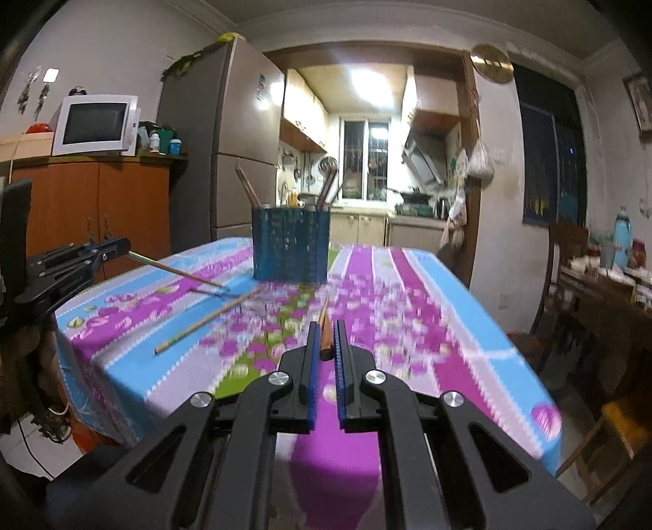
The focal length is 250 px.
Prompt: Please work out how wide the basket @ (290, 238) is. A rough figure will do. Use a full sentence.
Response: The width of the basket @ (290, 238) is 6 inches.

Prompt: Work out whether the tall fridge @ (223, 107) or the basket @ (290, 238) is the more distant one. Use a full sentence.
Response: Depth comparison of the tall fridge @ (223, 107) and the basket @ (290, 238): the farther is the tall fridge.

